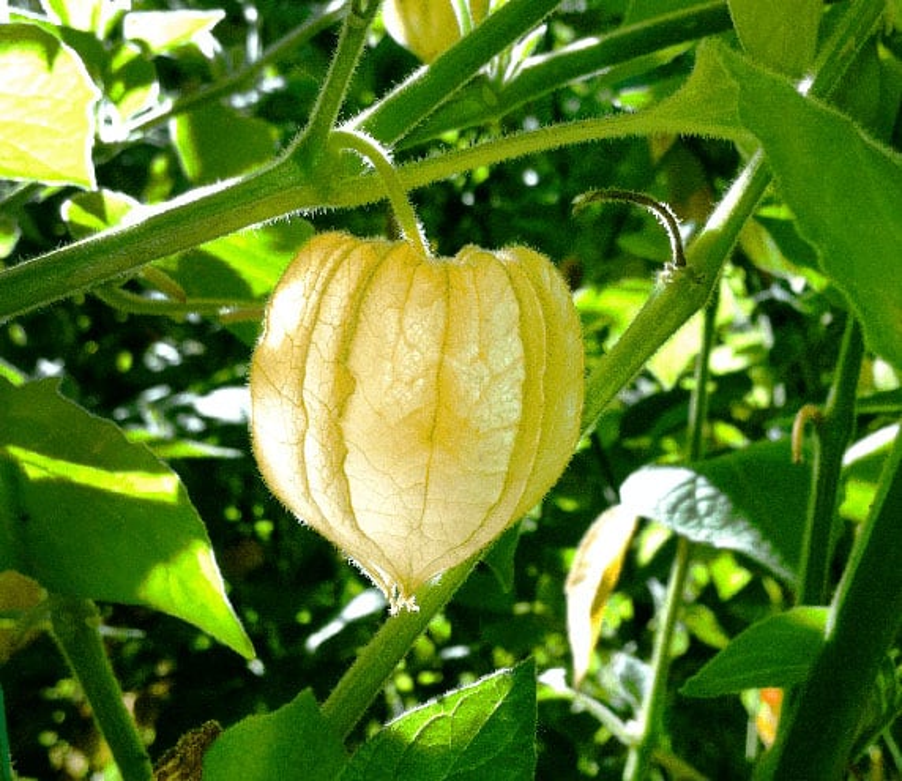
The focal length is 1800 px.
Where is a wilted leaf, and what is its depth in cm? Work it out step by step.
Position in the image: (595, 581)
Endpoints: (574, 685), (615, 505)
Apparent size = sqrt((615 - 574)**2 + (685 - 505)**2) = 185 px
True size ~ 2.8 cm
Depth = focal length * true size / apparent size = 1800 * 2.8 / 185 = 27.2 cm
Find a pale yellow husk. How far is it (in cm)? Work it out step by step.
Position in the image: (415, 398)
Endpoints: (346, 549), (481, 250)
Apparent size = sqrt((481 - 346)**2 + (549 - 250)**2) = 328 px
True size ~ 3.6 cm
Depth = focal length * true size / apparent size = 1800 * 3.6 / 328 = 19.8 cm
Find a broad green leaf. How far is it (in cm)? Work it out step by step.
Position in the image: (730, 504)
Endpoints: (622, 486), (805, 515)
Apparent size = sqrt((805 - 622)**2 + (515 - 486)**2) = 185 px
True size ~ 2.6 cm
Depth = focal length * true size / apparent size = 1800 * 2.6 / 185 = 25.3 cm
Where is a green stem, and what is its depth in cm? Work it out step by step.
Position in the image: (680, 575)
Endpoints: (642, 778), (713, 300)
Apparent size = sqrt((713 - 642)**2 + (778 - 300)**2) = 483 px
True size ~ 7.8 cm
Depth = focal length * true size / apparent size = 1800 * 7.8 / 483 = 29.1 cm
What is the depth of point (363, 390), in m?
0.193
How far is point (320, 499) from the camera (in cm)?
19.9
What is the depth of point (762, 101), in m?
0.161
